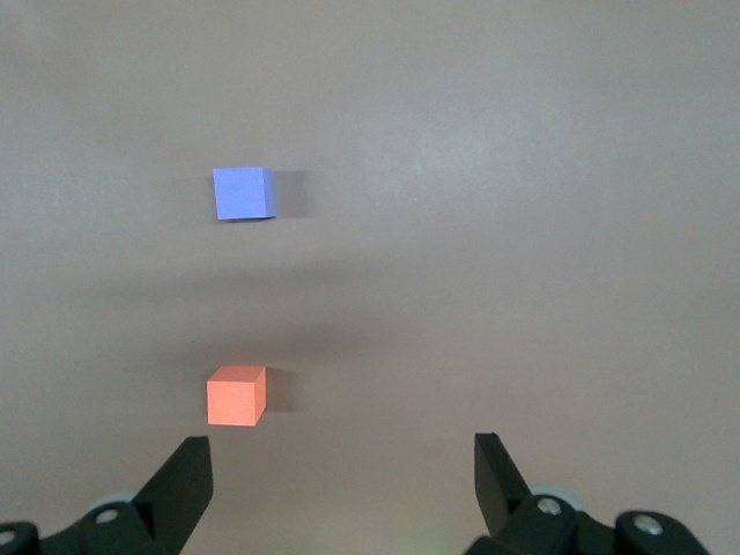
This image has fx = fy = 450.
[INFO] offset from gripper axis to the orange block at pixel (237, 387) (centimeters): 15.8 to the left; 12.6 down
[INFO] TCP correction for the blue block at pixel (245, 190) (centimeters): 13.6 to the left; 12.2 up
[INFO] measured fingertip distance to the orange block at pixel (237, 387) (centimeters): 44.5
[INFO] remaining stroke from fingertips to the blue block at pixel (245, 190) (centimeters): 38.3
